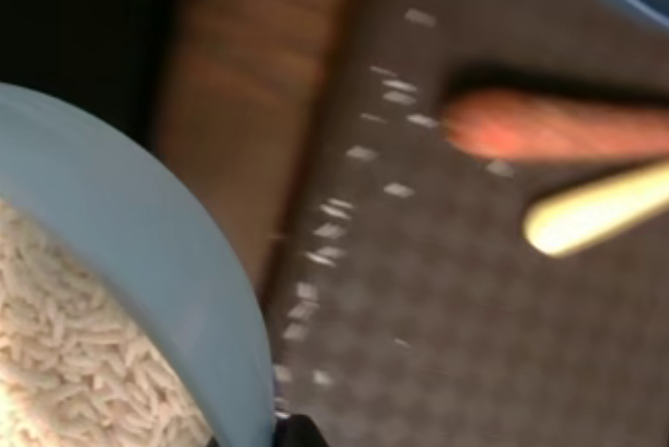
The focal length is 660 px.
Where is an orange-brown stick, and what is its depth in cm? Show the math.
Location: (508, 124)
Edge pixels: (586, 102), (586, 160)
Size in pixels = 160 - 102 = 58 px
True size: about 2.2 cm
Distance from the camera = focal length * true size / size in pixels = 660 * 2.2 / 58 = 25.0 cm
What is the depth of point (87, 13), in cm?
23.6
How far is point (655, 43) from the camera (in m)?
0.270
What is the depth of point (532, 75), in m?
0.264
